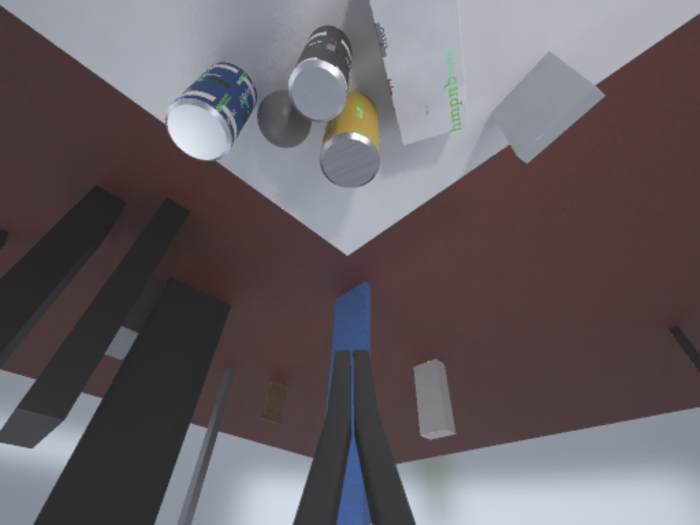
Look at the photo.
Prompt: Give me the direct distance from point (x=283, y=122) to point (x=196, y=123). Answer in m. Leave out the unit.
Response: 0.10

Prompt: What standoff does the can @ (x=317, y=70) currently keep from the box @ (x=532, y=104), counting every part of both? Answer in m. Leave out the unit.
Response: 0.19

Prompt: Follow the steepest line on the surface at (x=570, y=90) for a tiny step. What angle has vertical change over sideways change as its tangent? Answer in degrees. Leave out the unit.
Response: 90

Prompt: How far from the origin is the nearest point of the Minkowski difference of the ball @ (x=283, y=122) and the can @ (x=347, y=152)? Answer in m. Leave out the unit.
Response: 0.02

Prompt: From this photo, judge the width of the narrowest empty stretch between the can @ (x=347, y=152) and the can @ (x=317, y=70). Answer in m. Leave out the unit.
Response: 0.02

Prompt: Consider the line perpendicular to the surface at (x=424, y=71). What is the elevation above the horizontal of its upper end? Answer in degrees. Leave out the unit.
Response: 90

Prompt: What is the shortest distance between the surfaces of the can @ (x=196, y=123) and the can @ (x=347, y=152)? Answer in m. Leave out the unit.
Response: 0.09

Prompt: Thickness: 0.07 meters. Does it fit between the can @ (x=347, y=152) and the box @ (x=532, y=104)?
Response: Yep

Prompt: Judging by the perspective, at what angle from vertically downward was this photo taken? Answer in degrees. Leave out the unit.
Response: 46

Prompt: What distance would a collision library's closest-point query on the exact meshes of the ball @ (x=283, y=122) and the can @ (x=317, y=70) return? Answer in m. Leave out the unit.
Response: 0.03

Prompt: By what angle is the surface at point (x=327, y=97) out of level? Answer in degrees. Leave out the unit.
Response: 0

